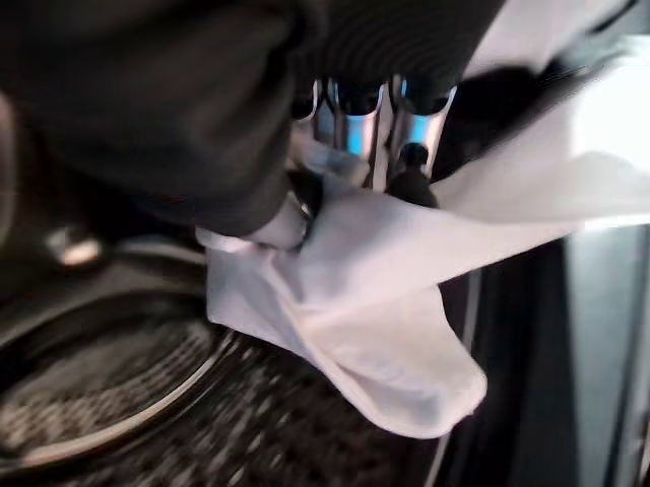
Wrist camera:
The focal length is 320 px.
Measured from the camera, pixel (570, 63) is 5.4 in away.
In camera coordinates, pixel (440, 47) has a depth of 2.5 in.
The depth of pixel (590, 159) is 4.8 in.
From where the picture was taken, pixel (343, 63) is about 2.5 in away.
From where the picture was taken, pixel (168, 299) is about 5.6 in away.
